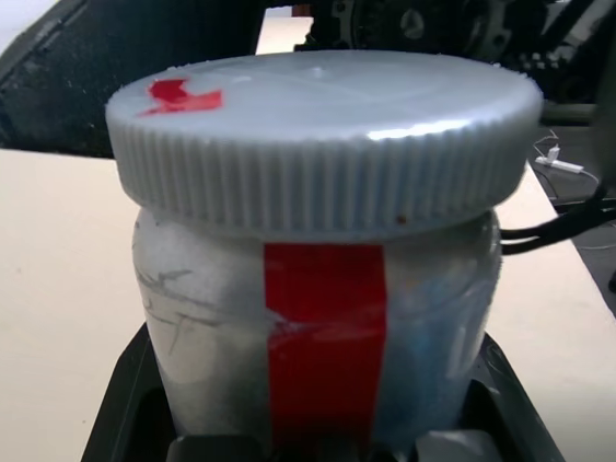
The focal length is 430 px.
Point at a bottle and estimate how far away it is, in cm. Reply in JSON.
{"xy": [324, 341], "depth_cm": 6.0}
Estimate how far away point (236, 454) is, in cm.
6.2
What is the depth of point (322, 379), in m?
0.06
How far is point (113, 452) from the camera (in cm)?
7.0
